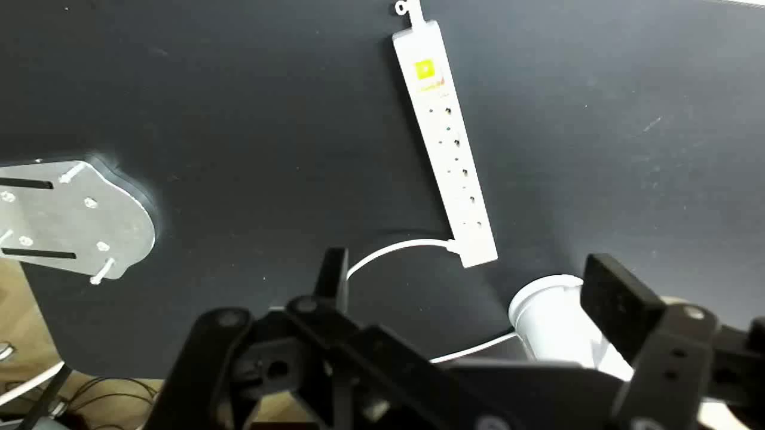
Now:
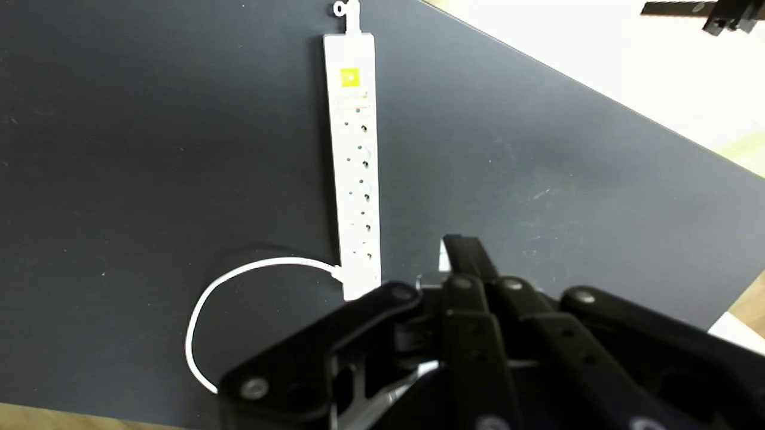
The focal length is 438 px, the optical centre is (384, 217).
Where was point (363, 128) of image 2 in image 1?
[448, 110]
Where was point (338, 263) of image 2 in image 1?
[451, 236]
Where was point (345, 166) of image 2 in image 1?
[438, 148]
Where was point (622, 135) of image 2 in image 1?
[742, 36]
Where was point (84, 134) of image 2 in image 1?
[223, 175]
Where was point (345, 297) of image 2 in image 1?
[465, 266]
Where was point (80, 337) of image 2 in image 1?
hidden
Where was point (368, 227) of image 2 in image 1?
[472, 198]
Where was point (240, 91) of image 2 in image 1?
[332, 107]
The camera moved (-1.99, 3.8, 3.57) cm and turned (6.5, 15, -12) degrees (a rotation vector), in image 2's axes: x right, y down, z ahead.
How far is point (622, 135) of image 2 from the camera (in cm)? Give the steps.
Same point in image 1: (742, 36)
Lens distortion: small
With the camera's turn undone = (742, 36) rotated by (-6.5, -15, 12) degrees = (594, 167)
Shift in y = 167 - 135 = 32 px
Pixels from centre = 167 - 217 = -50 px
Depth = (focal length * move down - pixels from centre * move ahead) / shift = (438 * 3.8 - (-50) * 3.57) / 32 = (1664.4 - (-178.5)) / 32 = 1842.9 / 32 = 57.6 cm
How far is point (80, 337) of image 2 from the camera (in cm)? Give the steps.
Same point in image 1: hidden, so can't triangulate
Estimated depth: about 58.3 cm
